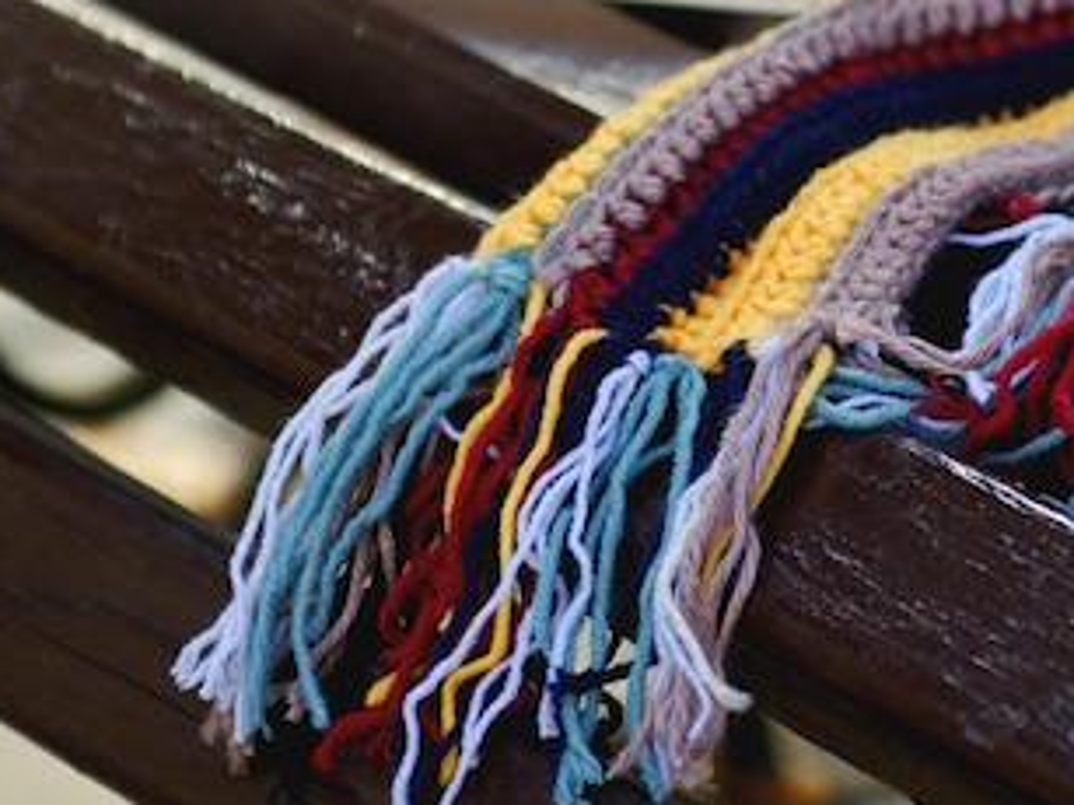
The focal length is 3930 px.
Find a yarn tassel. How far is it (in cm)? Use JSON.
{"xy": [344, 498], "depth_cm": 79.1}
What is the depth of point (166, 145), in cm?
86.5
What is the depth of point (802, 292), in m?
0.818
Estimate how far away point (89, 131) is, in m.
0.872
